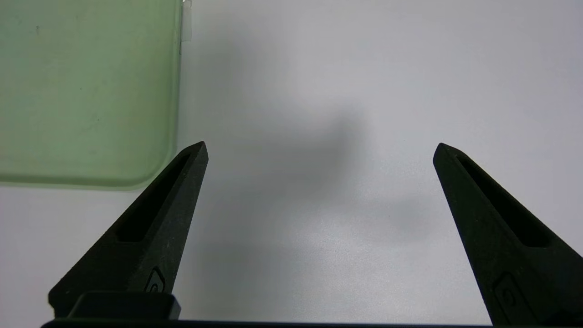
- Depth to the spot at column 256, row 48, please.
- Around 21.9 cm.
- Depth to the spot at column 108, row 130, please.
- Around 21.6 cm.
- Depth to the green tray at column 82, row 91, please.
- Around 21.6 cm.
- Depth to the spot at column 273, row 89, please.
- Around 21.9 cm.
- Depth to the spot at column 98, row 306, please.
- Around 5.4 cm.
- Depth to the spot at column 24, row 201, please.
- Around 21.7 cm.
